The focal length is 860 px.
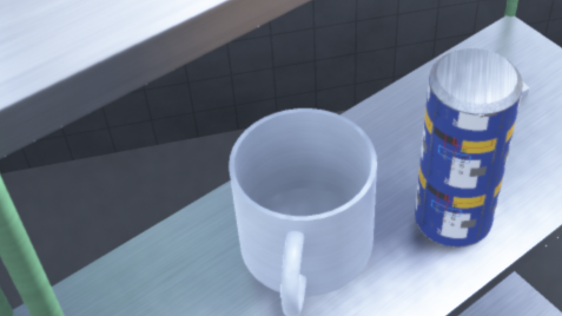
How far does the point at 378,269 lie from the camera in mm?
556

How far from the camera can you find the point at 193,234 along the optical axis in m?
0.58

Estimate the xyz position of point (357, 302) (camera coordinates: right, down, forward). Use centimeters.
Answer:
(4.8, 9.1, 54.1)

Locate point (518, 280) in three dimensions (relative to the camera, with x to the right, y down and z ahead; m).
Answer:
(0.254, 0.130, 0.906)

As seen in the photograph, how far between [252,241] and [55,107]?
0.30m

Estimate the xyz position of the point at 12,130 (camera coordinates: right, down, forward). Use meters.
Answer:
(-0.069, -0.007, 0.232)

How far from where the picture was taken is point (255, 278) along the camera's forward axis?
557 mm

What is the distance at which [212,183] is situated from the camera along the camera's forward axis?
1037 mm

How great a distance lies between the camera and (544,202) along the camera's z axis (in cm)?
58.4

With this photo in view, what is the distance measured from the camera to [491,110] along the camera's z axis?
464 mm

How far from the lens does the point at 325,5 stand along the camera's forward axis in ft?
3.19

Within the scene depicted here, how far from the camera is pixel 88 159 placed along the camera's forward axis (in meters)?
1.07

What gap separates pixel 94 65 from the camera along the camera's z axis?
0.772 ft
